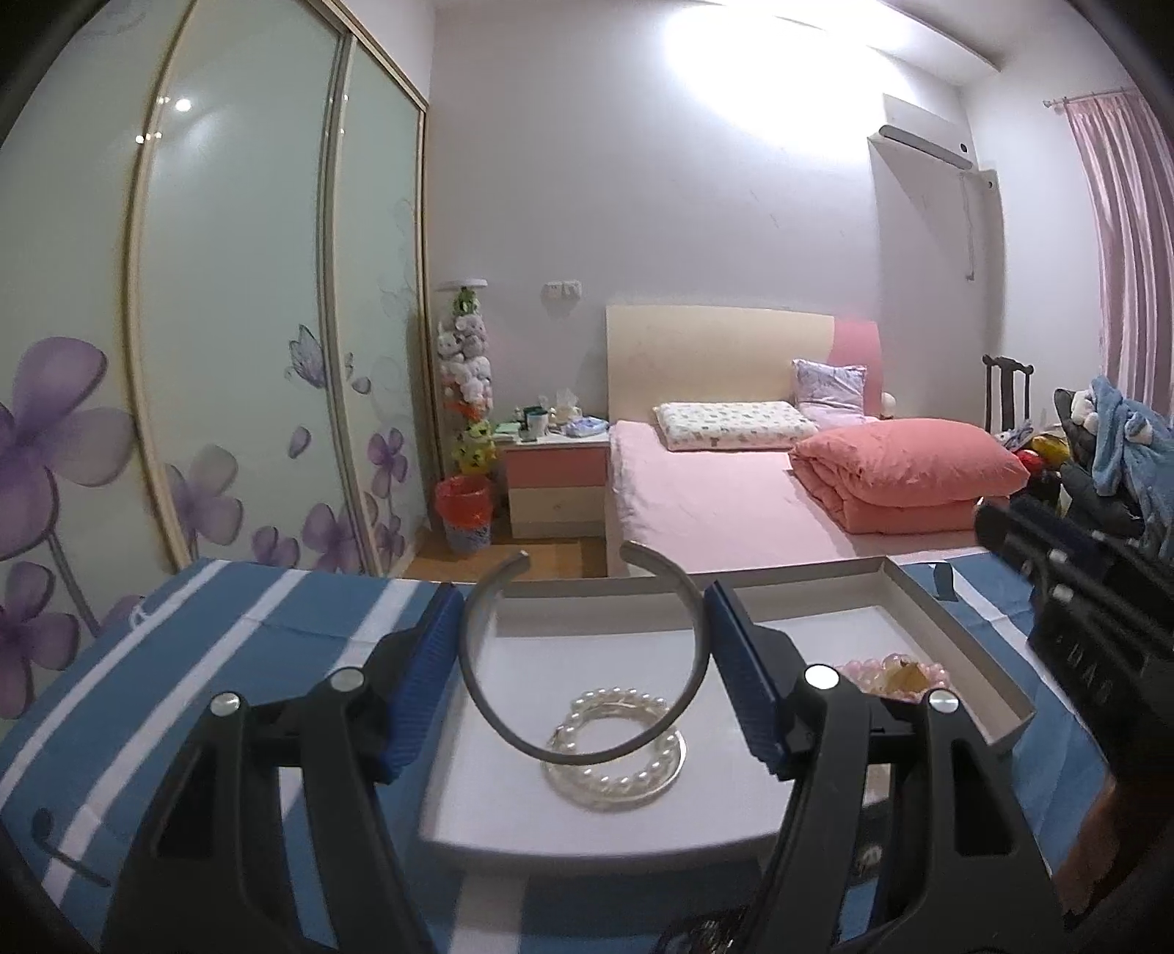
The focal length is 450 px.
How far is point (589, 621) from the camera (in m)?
0.312
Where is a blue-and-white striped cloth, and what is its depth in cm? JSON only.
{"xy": [250, 643], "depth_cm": 27.2}
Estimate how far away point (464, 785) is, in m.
0.182
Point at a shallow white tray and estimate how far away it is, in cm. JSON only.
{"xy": [560, 641], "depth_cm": 30.1}
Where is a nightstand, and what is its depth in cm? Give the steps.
Position in the image: (556, 478)
Opposite edges: (553, 433), (557, 536)
Span in pixels = √((557 - 553)² + (536 - 433)²) = 103 px
Physical span ≈ 45.6 cm
Distance from the camera = focal length × physical span / span in pixels = 450 × 45.6 / 103 = 199.2 cm
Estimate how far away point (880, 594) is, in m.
0.306
